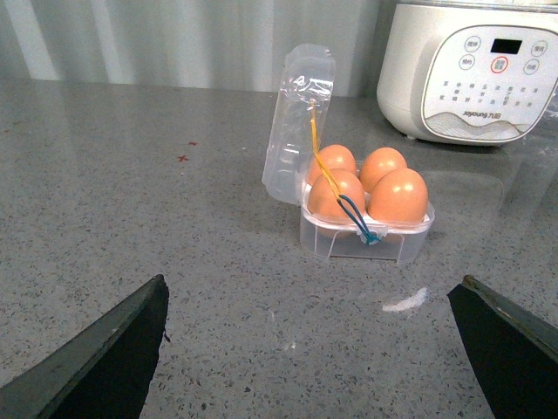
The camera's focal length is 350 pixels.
Taking depth into account, the spot at [476, 75] and the spot at [394, 202] are 27.1 cm apart.
Between the spot at [104, 73] and the spot at [285, 374], the distance is 72.3 cm.
Behind the spot at [394, 202], at a greater camera distance, sits the spot at [476, 75], by 16.2 cm.
Measured in 3D, the distance from the spot at [329, 181] to the spot at [58, 353] is 19.2 cm.
From the lens, the spot at [329, 181] is about 23.7 cm away.
The camera is separated from the spot at [58, 353] by 6.9 cm.
The depth of the spot at [555, 149] is 49.8 cm.
Relative to the camera, the spot at [285, 374] sits at a depth of 18.2 cm.
